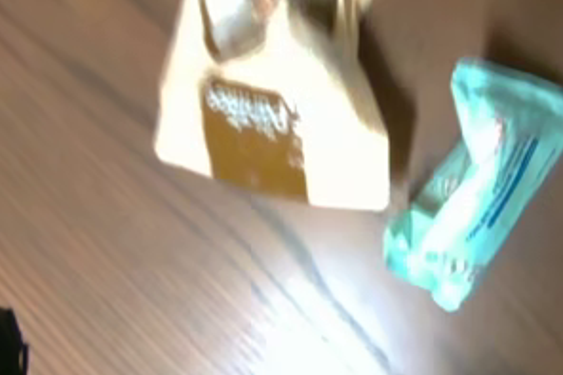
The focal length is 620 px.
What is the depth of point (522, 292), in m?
0.343
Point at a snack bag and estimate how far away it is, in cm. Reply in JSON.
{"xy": [271, 124], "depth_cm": 33.1}
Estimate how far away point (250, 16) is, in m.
0.342
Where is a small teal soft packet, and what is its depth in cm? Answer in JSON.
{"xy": [522, 113], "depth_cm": 30.3}
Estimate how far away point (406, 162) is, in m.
0.359
